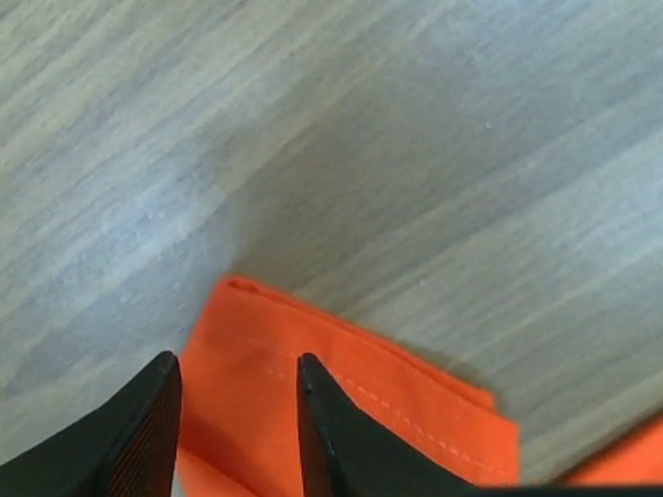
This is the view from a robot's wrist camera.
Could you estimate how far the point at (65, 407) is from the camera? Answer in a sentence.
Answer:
The point at (65, 407) sits about 17.6 centimetres away.
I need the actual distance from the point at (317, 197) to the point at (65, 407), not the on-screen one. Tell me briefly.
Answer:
About 9.0 centimetres.
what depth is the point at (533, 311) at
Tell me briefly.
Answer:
Looks like 17.2 centimetres.
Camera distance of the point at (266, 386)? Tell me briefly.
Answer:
About 17.4 centimetres.
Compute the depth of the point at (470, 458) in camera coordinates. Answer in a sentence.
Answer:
The point at (470, 458) sits about 17.8 centimetres away.
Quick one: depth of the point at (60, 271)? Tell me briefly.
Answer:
Somewhere near 16.7 centimetres.
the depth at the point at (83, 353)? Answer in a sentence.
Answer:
I'd estimate 17.3 centimetres.
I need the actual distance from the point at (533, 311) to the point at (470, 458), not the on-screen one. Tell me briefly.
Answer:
About 4.2 centimetres apart.
